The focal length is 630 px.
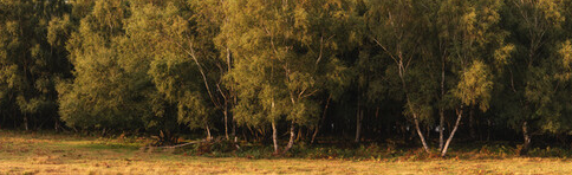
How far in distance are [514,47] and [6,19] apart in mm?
47813

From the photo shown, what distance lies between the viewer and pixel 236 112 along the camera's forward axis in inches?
1591

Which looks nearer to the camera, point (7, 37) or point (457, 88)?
point (457, 88)

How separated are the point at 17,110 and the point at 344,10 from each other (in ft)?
134

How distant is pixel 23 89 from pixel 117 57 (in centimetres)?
2059

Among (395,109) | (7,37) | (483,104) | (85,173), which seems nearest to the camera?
(85,173)

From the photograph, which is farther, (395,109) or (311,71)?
(395,109)

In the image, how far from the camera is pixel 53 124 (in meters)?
70.7

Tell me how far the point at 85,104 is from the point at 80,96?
100 cm

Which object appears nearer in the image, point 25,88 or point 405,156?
point 405,156

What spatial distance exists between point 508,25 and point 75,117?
3207 centimetres

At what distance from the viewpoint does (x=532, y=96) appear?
41642mm

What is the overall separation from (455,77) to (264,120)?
495 inches

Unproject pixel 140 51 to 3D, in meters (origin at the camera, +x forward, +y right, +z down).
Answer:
(46.24, -10.92, -2.69)

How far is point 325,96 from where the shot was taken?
5013cm

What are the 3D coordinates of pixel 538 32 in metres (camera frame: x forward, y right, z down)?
(43.02, 16.43, -3.62)

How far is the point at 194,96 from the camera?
4280 cm

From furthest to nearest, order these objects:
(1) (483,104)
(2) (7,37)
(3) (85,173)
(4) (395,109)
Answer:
1. (2) (7,37)
2. (4) (395,109)
3. (1) (483,104)
4. (3) (85,173)

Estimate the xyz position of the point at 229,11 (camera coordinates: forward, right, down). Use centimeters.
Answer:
(3967, -357, -484)

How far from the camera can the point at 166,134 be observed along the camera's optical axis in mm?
49212

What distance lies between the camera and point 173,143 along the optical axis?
47.8 meters

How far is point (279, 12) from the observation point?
129 feet

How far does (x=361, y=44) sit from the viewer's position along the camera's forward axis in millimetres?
41865
